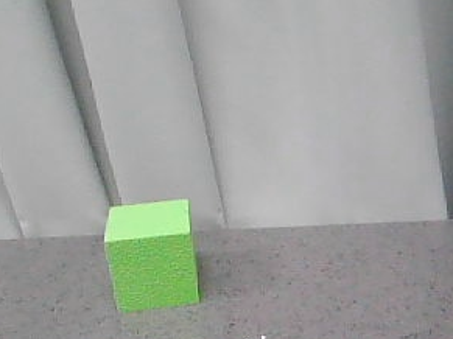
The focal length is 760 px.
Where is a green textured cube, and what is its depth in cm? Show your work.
Position in the image: (147, 235)
Endpoints: (144, 204), (156, 306)
Apparent span = √((156 - 144)² + (306 - 204)²) = 103 px
Actual span ≈ 7.9 cm
Depth = focal length · actual span / apparent span = 760 · 7.9 / 103 = 58.3 cm
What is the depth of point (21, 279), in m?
0.62
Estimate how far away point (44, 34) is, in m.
0.61
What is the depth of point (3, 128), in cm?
64.3
